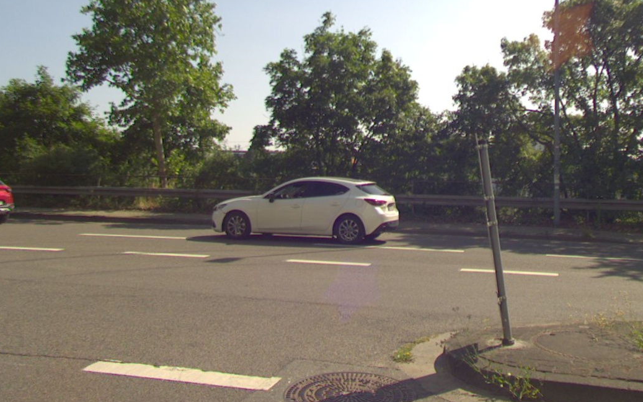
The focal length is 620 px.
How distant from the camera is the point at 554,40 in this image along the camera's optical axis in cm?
2007

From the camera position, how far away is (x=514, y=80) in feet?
67.4

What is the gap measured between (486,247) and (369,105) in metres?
7.99

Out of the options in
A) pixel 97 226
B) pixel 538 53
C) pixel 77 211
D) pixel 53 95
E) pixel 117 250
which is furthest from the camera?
pixel 53 95

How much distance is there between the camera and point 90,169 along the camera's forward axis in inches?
971

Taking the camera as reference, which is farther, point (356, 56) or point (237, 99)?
point (237, 99)

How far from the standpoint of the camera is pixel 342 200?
44.4ft

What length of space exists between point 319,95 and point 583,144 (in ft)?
29.5

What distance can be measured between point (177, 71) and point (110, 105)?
3.73 meters

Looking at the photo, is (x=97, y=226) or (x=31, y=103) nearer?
(x=97, y=226)

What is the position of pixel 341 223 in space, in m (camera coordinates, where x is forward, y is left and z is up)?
(13.43, -0.46, -0.44)

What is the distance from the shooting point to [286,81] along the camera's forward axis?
21.5 m

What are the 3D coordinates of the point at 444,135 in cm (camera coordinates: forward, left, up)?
(1967, -398, 205)

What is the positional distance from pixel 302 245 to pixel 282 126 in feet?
26.9

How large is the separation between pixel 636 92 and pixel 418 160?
866 centimetres

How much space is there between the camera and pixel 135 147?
94.5 ft

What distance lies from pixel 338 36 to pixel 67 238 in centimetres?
1134

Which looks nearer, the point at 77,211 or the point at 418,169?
the point at 418,169

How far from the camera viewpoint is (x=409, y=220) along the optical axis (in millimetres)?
12827

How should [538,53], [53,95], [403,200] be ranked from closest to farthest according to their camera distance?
[403,200]
[538,53]
[53,95]

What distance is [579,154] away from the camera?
59.6 ft

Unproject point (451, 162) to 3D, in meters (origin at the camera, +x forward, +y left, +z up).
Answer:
(19.70, -4.21, 1.21)

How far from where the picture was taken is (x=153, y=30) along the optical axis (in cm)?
2617
